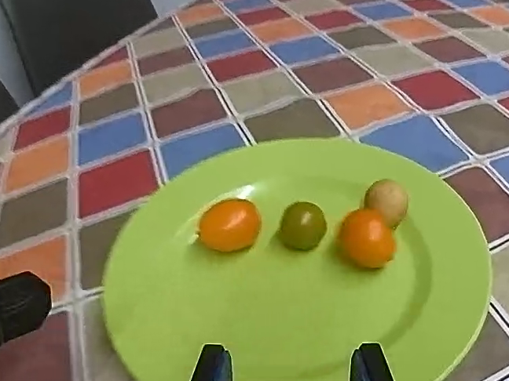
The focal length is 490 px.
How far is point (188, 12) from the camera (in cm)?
68.8
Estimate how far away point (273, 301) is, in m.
0.27
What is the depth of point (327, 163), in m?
0.34
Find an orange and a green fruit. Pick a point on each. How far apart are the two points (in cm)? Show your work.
Orange: at (228, 227), depth ≈ 28.1 cm
Green fruit: at (303, 223), depth ≈ 28.2 cm
Difference in the image plane ≈ 4.3 cm
Depth difference = 28.2 − 28.1 = 0.1 cm
Distance = √(difference in the image plane² + depth difference²) = √(4.3² + 0.1²) = 4.3 cm
